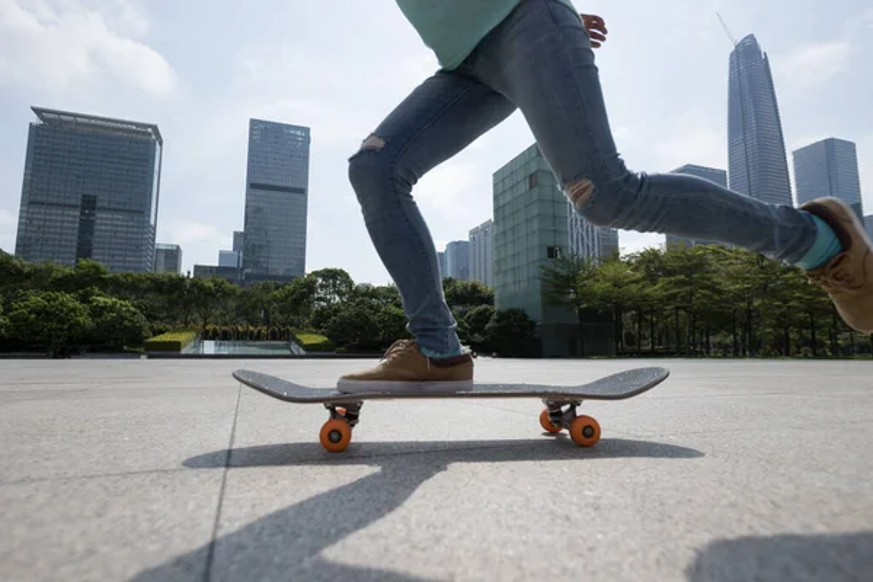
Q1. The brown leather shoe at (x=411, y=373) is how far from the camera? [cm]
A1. ~111.4 cm

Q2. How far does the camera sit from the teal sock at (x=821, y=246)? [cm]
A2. ~102.5 cm

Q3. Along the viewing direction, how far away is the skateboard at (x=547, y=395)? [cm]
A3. ~107.7 cm

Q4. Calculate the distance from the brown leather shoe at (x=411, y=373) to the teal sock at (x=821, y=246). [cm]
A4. ~77.4 cm

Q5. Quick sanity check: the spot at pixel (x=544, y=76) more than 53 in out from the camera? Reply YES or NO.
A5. NO

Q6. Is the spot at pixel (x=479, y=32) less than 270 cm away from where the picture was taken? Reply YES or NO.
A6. YES

